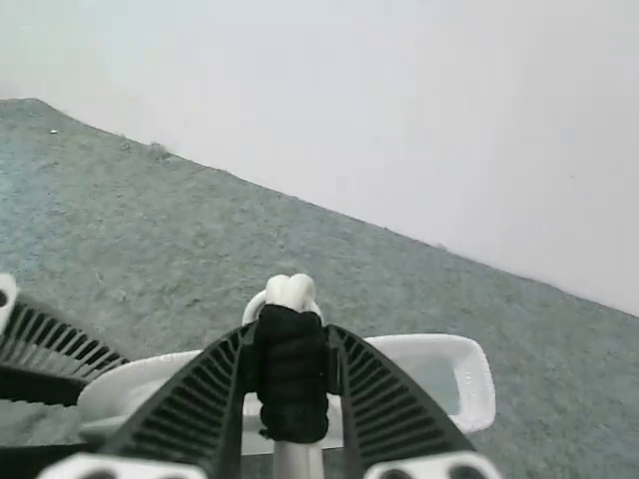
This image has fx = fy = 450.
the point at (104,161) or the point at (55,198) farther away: the point at (104,161)
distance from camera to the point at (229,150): 650 mm
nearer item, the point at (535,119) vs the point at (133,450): the point at (133,450)
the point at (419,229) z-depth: 606 mm
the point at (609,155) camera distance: 486 mm
